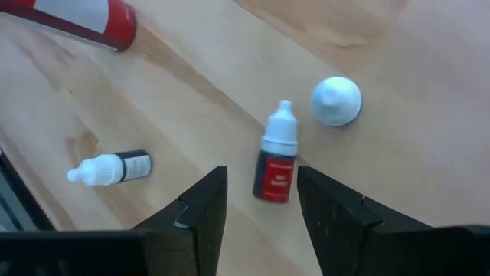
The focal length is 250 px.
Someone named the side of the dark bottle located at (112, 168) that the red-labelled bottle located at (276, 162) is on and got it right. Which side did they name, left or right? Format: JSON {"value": "right"}
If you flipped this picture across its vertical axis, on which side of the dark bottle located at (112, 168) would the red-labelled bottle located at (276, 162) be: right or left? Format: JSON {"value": "left"}
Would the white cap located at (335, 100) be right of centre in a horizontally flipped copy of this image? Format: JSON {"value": "no"}
